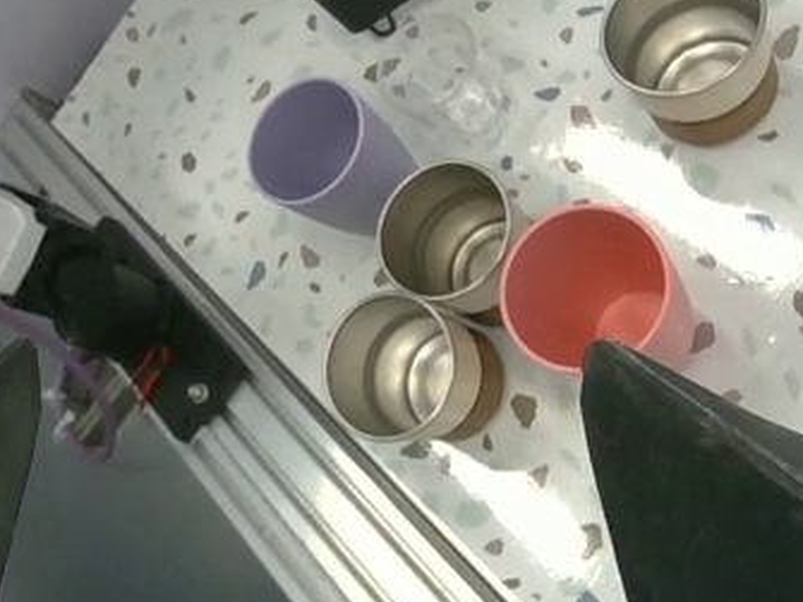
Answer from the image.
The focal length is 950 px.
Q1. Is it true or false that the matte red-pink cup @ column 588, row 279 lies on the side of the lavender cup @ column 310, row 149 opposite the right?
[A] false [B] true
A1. A

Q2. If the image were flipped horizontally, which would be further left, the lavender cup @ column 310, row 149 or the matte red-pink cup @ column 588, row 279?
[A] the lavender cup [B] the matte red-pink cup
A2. B

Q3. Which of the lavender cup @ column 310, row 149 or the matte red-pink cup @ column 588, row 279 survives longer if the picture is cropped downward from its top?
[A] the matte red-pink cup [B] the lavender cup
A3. A

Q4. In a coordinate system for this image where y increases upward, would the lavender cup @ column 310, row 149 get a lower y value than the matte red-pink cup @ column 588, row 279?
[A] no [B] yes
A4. A

